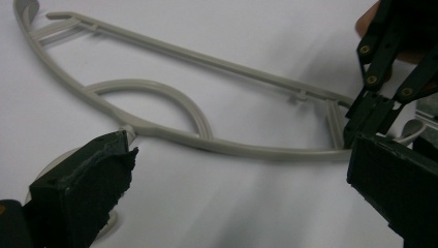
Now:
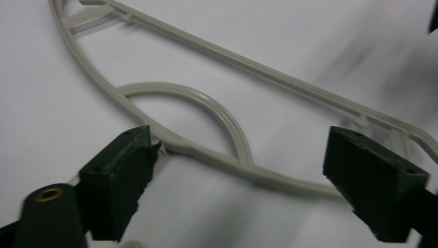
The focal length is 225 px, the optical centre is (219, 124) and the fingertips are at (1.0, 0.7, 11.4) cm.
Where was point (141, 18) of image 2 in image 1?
[106, 27]
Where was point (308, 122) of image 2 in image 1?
[258, 100]
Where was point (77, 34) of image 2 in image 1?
[47, 45]
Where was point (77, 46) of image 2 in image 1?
[47, 55]
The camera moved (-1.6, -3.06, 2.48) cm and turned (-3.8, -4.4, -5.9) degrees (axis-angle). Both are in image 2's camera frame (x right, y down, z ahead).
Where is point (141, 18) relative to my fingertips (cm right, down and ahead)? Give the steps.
Match in image 1: (106, 27)
Lens distortion: small
Corrected for the turn = (106, 27) rotated by (3.8, 4.4, 5.9) degrees = (135, 2)
Shift in y = 2 − 18 = -16 px
Pixels from centre = 2 − 124 = -122 px
Depth = (focal length × move down − pixels from centre × move ahead) / shift = (225 × (-3.06) − (-122) × 2.48) / (-16) = (-688.5 − (-302.56)) / (-16) = -385.94 / (-16) = 24.1 cm
Right of the camera ≈ -8.4 cm
Down from the camera ≈ -11.5 cm
Offset = (right, down, depth) − fingertips = (-8.4, -11.5, 24.1) − (1.0, 0.7, 11.4) = (-9.4, -12.2, 12.7) cm
If I closed now, would that point be between the fingertips? no
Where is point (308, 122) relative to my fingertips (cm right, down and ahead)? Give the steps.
Match in image 1: (258, 100)
Lens distortion: small
Corrected for the turn = (258, 100) rotated by (3.8, 4.4, 5.9) degrees = (280, 89)
Shift in y = 89 − 122 = -33 px
Pixels from centre = 89 − 124 = -35 px
Depth = (focal length × move down − pixels from centre × move ahead) / shift = (225 × (-3.06) − (-35) × 2.48) / (-33) = (-688.5 − (-86.8)) / (-33) = -601.7 / (-33) = 18.2 cm
Right of the camera = (x − centre x) × depth / focal length = (308 − 219) × 18.2 / 225 = 7.2 cm
Down from the camera = (y − centre y) × depth / focal length = (122 − 124) × 18.2 / 225 = -0.2 cm
Offset = (right, down, depth) − fingertips = (7.2, -0.2, 18.2) − (1.0, 0.7, 11.4) = (6.2, -0.9, 6.8) cm
If I closed now, would that point be between the fingertips? no
